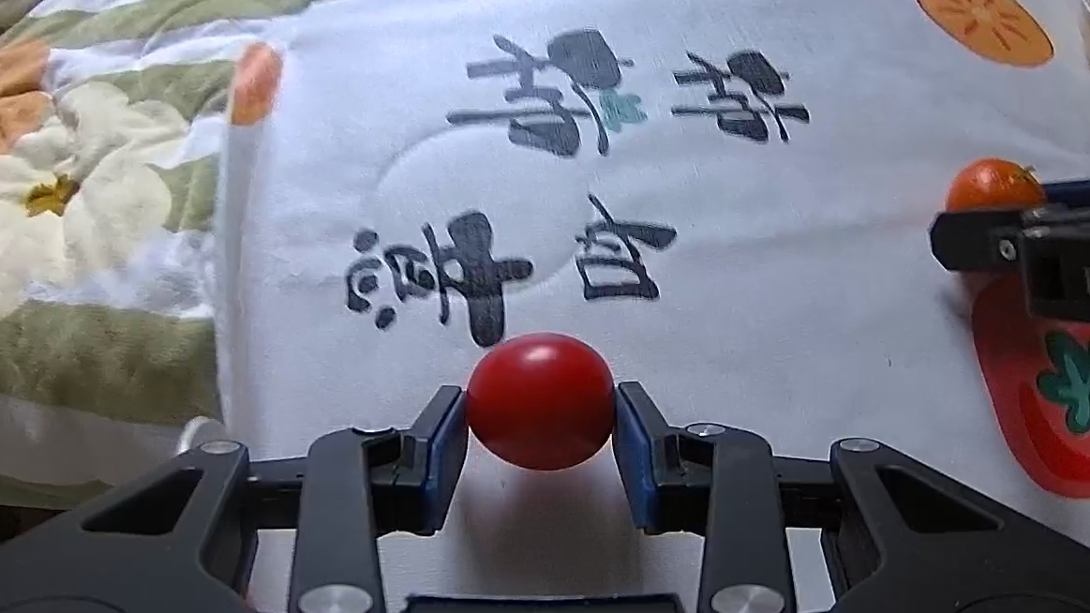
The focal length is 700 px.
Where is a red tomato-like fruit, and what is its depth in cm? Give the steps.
Position in the image: (541, 408)
Endpoints: (540, 334), (540, 470)
Span in pixels = 470 − 334 = 136 px
Real span ≈ 2.9 cm
Depth = focal length × real span / span in pixels = 700 × 2.9 / 136 = 14.9 cm
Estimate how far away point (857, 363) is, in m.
0.184
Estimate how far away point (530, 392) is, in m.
0.138
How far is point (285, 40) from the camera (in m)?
0.273
